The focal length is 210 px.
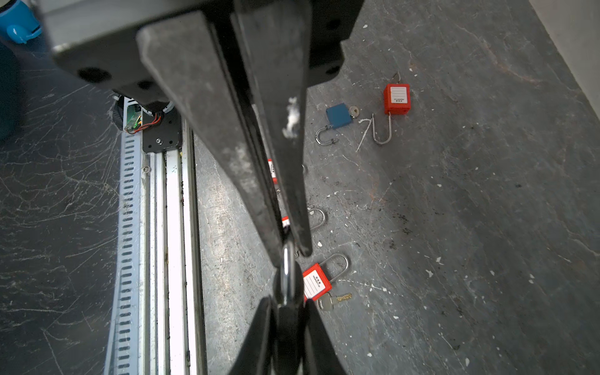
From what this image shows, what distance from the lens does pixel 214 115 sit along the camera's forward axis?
6.3cm

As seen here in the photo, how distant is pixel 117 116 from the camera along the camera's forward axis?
0.418 m

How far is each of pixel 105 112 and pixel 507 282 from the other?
0.747 m

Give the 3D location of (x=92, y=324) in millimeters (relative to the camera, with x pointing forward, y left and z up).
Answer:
(329, 303, -201)

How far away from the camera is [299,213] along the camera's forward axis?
3.04 inches

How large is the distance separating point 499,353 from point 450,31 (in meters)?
0.521

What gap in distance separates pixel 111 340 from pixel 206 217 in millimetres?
219

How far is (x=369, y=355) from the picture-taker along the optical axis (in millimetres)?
299

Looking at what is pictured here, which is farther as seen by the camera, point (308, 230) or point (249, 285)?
point (249, 285)

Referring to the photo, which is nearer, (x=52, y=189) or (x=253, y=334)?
(x=253, y=334)

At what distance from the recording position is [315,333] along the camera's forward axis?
7.1 centimetres

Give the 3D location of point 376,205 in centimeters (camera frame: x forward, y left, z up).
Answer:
(34.8, -14.6, -2.8)

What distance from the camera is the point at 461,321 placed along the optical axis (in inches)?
11.88

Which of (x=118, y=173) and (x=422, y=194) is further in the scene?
(x=118, y=173)

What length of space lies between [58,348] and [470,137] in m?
0.741

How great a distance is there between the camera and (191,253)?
1.143 feet

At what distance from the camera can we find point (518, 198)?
33.6 cm

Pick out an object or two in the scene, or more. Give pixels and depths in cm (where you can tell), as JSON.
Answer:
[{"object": "chrome shackle", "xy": [287, 276], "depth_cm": 7.8}, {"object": "open red padlock", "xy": [397, 98], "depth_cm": 37.0}, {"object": "blue padlock", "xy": [339, 116], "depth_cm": 37.8}, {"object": "silver-headed key", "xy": [326, 303]}]
